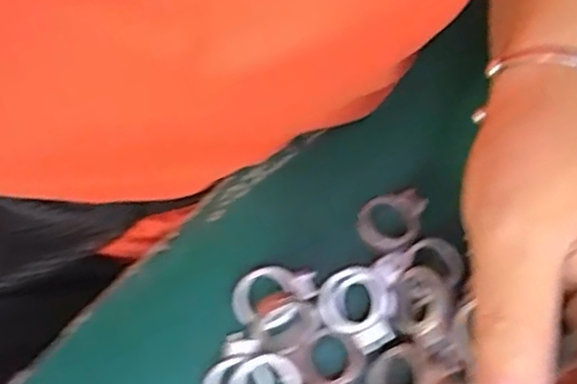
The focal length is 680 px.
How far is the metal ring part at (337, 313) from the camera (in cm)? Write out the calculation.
Edges: (364, 267), (364, 354)
Real span ≈ 3.7 cm
Apparent span = 354 - 267 = 87 px
Depth = focal length × real span / apparent span = 680 × 3.7 / 87 = 28.9 cm
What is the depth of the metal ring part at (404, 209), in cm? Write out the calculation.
Edges: (356, 222), (420, 222)
Real span ≈ 2.9 cm
Apparent span = 420 - 356 = 64 px
Depth = focal length × real span / apparent span = 680 × 2.9 / 64 = 30.8 cm
